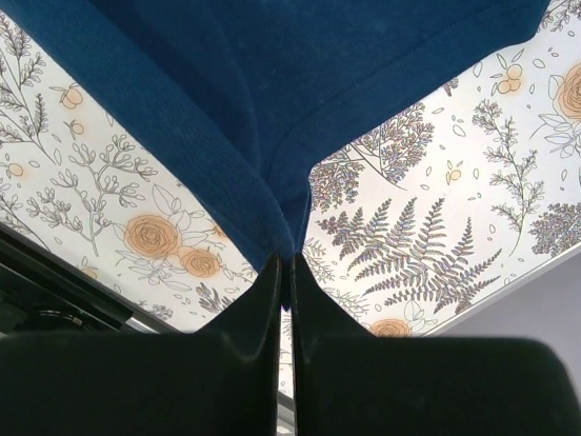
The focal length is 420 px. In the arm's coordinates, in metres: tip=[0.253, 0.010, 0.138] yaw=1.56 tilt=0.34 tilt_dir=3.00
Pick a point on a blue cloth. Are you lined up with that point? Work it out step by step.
Blue cloth: pixel (302, 66)
Where the gripper would land: (281, 140)
Error right in the image ~ 0.014 m
Error up in the image ~ 0.041 m
Image right, in the arm's axes = (cos(yaw), sin(yaw)) = (cos(1.56), sin(1.56)) = (0.011, 1.000)
Image up, in the arm's axes = (-sin(yaw), cos(yaw)) = (-1.000, 0.011)
Move = error right * image right + error up * image up = 0.014 * (0.011, 1.000) + 0.041 * (-1.000, 0.011) = (-0.041, 0.014) m
Goal = tip + move = (0.253, 0.010) + (-0.041, 0.014) = (0.212, 0.024) m
Length of the move = sqrt((-0.041)**2 + 0.014**2) = 0.043 m
Lined up (within 0.02 m)? 0.043 >= 0.02, so no
